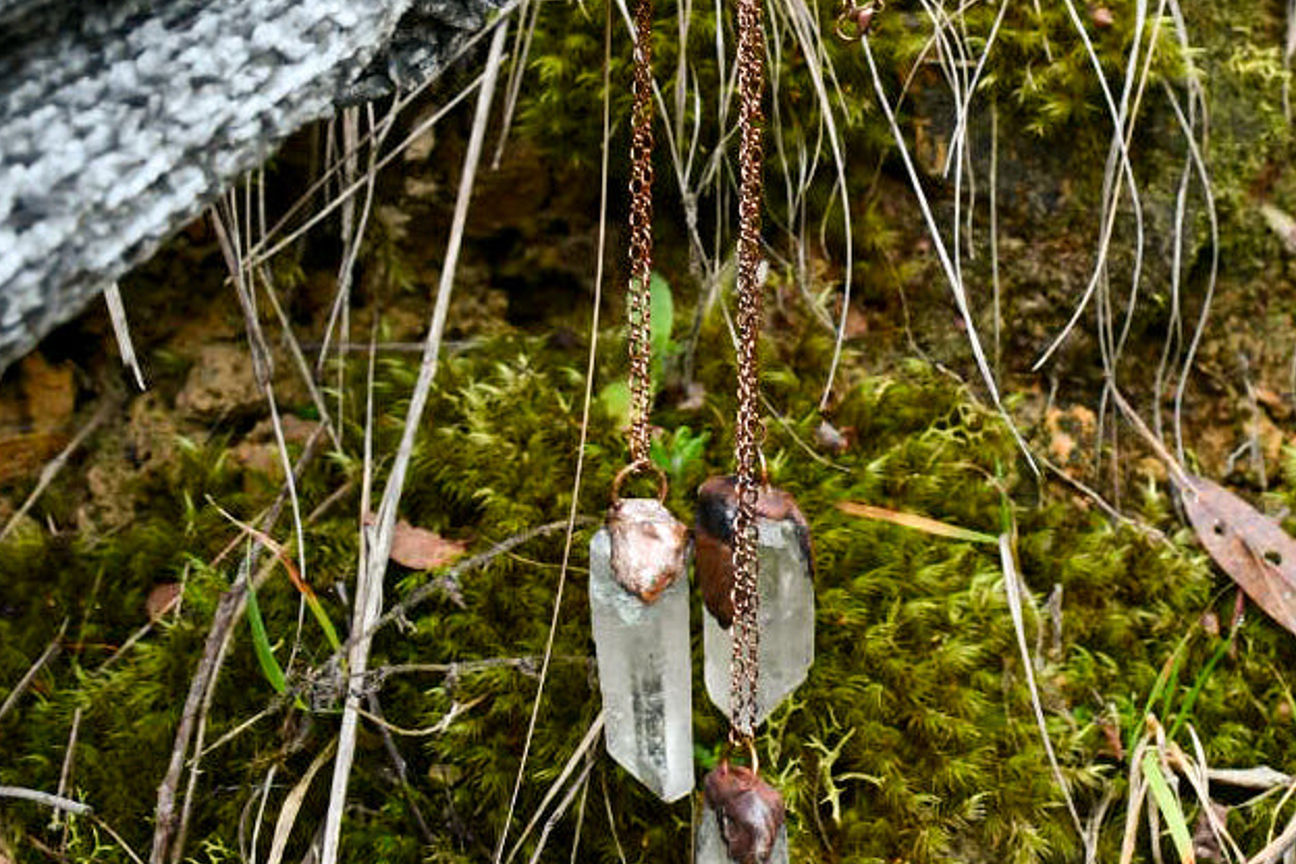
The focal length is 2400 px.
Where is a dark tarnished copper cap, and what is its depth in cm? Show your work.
Pixel: (723, 528)
Opposite edges: (700, 592), (767, 487)
Apparent size = sqrt((767 - 700)**2 + (592 - 487)**2) = 125 px
Physical size ~ 2.0 cm
Distance from the camera = focal length * physical size / apparent size = 2400 * 2.0 / 125 = 38.4 cm
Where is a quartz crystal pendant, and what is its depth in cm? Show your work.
Pixel: (644, 644)
Opposite edges: (632, 499), (659, 796)
Apparent size = sqrt((659 - 632)**2 + (796 - 499)**2) = 298 px
Physical size ~ 4.7 cm
Distance from the camera = focal length * physical size / apparent size = 2400 * 4.7 / 298 = 37.9 cm
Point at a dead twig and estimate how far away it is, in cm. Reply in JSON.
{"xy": [167, 798], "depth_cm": 40.0}
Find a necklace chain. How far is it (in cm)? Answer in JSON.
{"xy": [750, 308], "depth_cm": 38.1}
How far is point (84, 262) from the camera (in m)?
0.288
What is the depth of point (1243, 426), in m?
0.477
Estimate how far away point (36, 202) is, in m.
0.284
